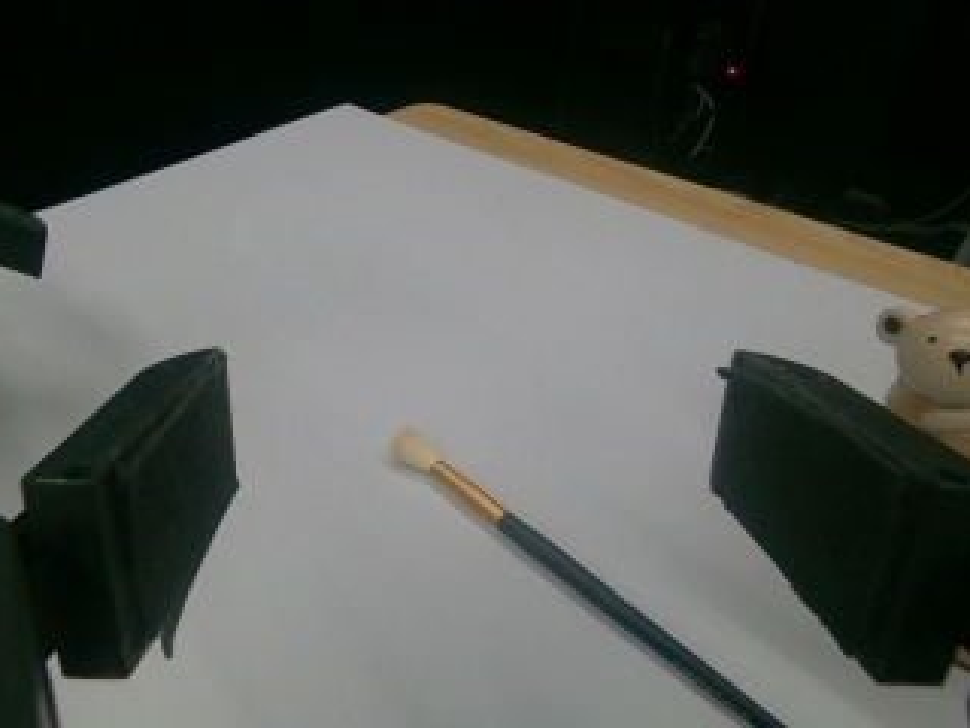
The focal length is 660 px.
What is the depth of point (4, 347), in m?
0.335
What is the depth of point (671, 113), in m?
1.861
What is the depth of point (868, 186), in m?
1.724
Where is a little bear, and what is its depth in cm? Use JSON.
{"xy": [968, 350], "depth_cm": 15.8}
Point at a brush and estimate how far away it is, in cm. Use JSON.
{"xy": [416, 453], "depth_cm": 26.3}
